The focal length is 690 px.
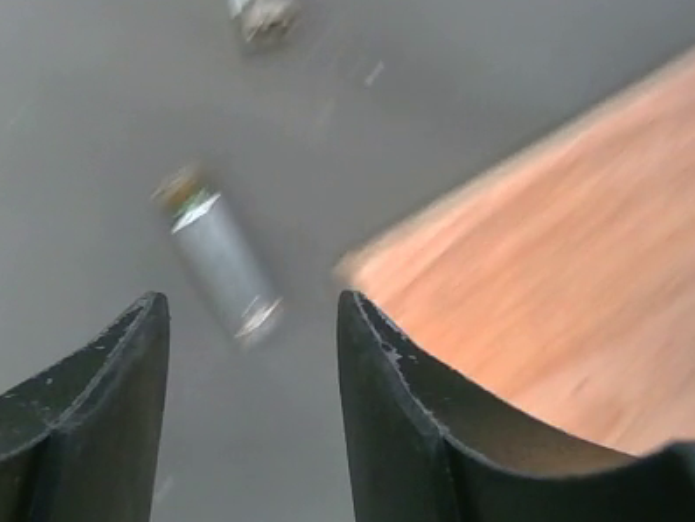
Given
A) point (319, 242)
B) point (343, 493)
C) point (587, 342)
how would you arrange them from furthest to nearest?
point (587, 342), point (343, 493), point (319, 242)

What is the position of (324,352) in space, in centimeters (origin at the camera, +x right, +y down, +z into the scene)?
(-0.8, 3.0, 23.0)

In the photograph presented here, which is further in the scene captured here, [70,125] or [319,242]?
[319,242]

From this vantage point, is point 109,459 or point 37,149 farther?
point 37,149

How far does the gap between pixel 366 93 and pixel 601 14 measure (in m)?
0.099

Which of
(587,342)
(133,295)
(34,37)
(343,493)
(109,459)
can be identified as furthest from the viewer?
(587,342)

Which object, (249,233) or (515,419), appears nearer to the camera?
(515,419)

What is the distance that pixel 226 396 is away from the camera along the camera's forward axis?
0.217m

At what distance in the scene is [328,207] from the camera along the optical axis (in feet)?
0.719

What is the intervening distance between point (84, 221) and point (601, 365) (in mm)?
197

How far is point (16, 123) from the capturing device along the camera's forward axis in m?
0.172

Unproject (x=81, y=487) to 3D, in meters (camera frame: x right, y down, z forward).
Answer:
(-0.028, 0.024, 0.071)

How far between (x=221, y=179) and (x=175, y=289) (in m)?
0.036

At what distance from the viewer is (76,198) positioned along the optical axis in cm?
18.4

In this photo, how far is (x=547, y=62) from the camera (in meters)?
0.245

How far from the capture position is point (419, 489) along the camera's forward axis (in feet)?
0.239

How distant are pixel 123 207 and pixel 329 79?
74mm

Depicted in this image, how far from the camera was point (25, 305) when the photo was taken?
184 millimetres

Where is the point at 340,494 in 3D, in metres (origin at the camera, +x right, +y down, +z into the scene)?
(-0.003, 0.081, 0.245)

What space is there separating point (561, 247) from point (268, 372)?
0.113 m

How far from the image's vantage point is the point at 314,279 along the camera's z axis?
0.730 feet

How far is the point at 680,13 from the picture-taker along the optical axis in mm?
269

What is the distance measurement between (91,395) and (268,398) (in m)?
0.138
